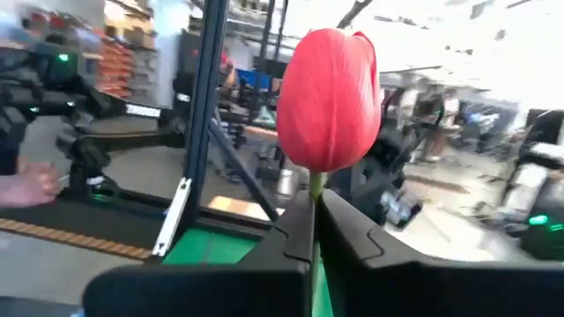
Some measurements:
* **the red bud range from camera:** 3 inches
